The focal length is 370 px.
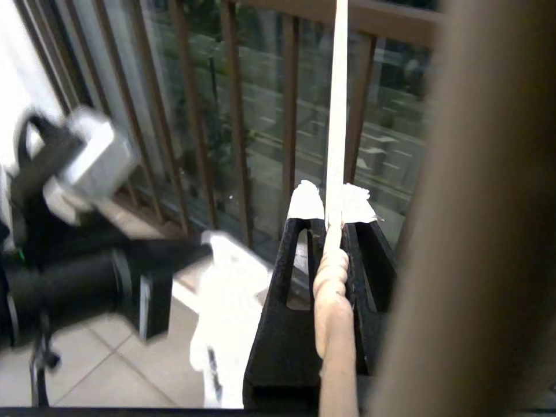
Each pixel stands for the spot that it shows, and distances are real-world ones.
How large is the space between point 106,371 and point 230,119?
99.7cm

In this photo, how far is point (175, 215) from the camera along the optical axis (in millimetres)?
1271

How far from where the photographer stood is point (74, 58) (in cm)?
106.6

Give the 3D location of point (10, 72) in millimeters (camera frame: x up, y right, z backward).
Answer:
(419, -822, -1196)

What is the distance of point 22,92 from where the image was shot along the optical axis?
1.25 m

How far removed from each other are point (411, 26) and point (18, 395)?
152.8 cm

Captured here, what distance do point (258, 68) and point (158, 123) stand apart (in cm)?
43.3

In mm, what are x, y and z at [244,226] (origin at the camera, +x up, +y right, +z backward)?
(-51, -92, -1025)

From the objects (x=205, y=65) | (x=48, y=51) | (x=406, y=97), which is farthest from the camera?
(x=48, y=51)

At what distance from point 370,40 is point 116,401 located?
4.142ft

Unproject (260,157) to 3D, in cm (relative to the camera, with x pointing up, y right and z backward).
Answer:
(10.9, -3.9, -82.6)

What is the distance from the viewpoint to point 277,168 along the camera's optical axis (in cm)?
81.1

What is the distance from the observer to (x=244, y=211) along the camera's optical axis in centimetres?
98.1

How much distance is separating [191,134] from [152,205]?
1.627 ft

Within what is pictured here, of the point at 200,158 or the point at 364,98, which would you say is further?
the point at 200,158

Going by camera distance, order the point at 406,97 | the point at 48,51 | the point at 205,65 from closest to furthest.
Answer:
the point at 406,97 < the point at 205,65 < the point at 48,51

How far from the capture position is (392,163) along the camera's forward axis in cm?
61.9

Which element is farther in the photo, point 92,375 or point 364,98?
point 92,375

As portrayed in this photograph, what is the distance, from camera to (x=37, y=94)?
1.28m

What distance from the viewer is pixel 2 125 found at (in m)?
1.26

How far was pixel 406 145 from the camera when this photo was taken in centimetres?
58.4

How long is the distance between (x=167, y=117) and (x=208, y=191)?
215mm

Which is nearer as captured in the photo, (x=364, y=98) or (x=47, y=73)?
(x=364, y=98)
